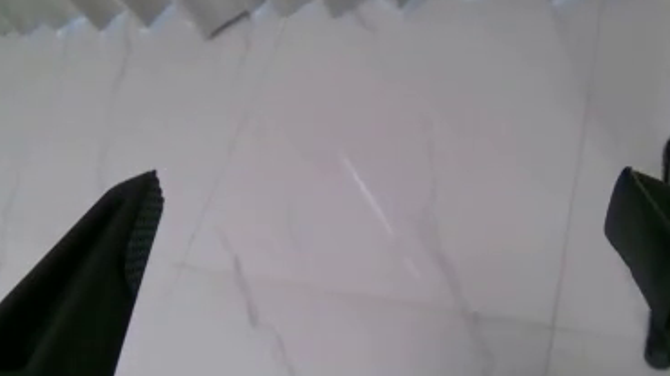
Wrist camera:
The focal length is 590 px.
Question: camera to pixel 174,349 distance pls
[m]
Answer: Somewhere near 1.207 m.

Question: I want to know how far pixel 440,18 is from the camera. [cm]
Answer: 138.3 cm or so.

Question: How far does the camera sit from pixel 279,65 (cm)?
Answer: About 151.6 cm.

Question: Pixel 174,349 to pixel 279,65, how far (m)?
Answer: Close to 0.740 m.

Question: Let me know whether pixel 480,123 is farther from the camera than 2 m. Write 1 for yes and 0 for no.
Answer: 0

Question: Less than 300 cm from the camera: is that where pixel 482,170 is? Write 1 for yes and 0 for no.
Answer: 1

